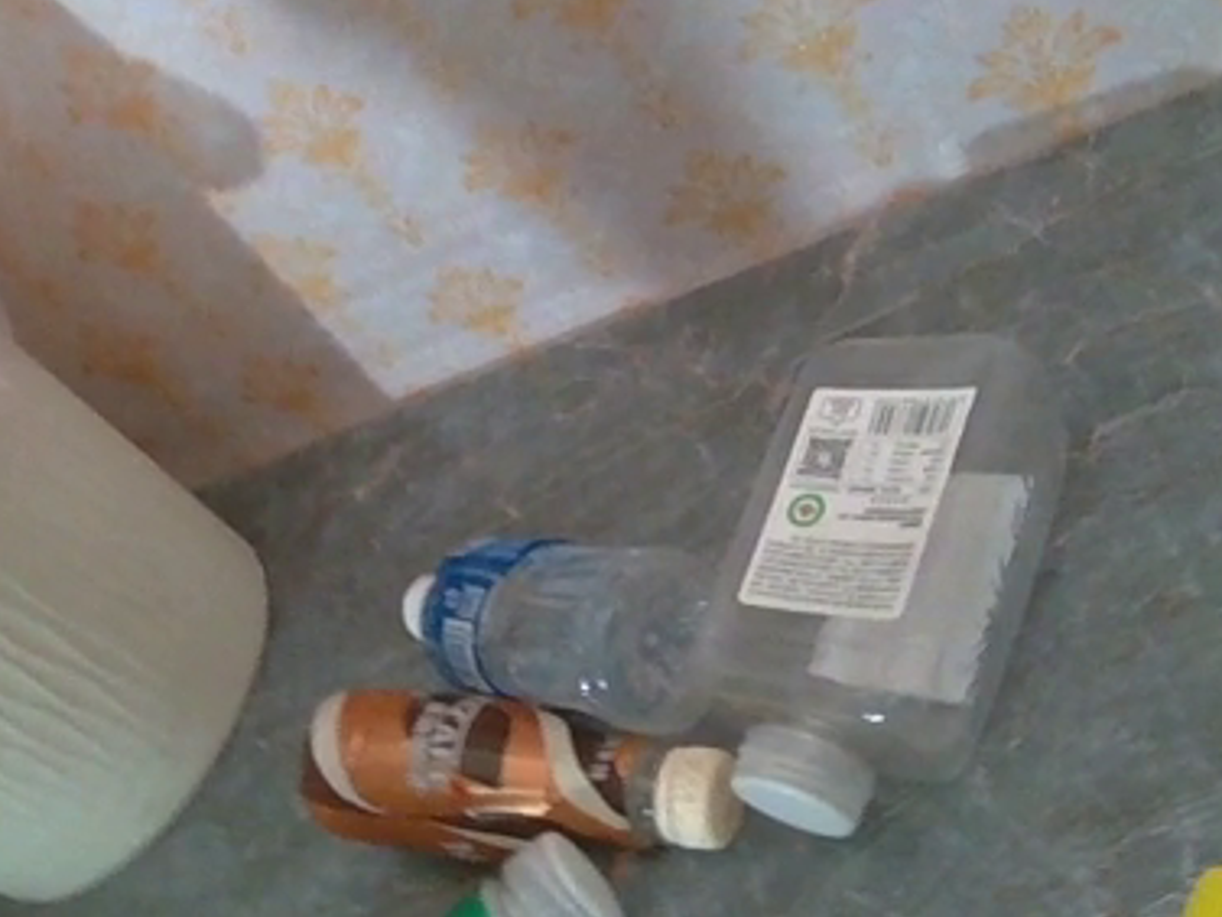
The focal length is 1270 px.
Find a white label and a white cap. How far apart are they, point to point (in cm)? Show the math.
White label: at (859, 492), depth: about 41.0 cm
White cap: at (794, 772), depth: about 37.4 cm
Difference across the image: about 8.6 cm
Depth difference = 41.0 - 37.4 = 3.6 cm
Total distance = sqrt(difference across the image^2 + depth difference^2) = sqrt(8.6^2 + 3.6^2) = 9.3 cm
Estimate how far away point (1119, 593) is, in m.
0.39
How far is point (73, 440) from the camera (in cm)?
56.6
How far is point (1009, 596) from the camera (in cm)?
38.9
